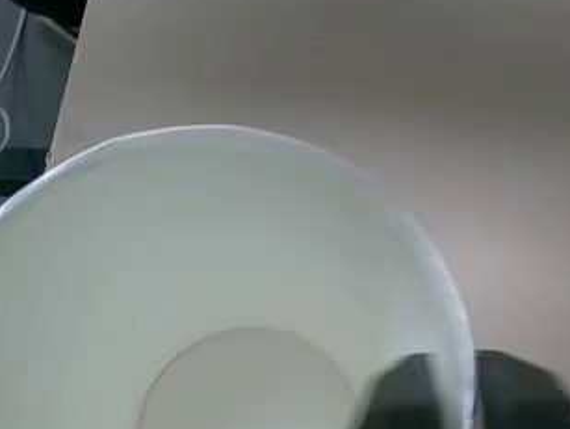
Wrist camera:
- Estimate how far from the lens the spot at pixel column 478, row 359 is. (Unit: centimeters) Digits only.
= 8.4
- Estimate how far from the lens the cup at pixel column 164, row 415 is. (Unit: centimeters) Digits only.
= 15.2
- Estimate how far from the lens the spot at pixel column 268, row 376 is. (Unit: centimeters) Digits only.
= 16.1
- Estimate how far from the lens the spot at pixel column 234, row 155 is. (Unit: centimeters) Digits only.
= 10.1
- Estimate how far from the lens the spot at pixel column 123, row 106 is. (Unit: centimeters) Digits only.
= 23.0
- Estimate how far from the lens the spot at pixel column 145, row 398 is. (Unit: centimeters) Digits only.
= 14.6
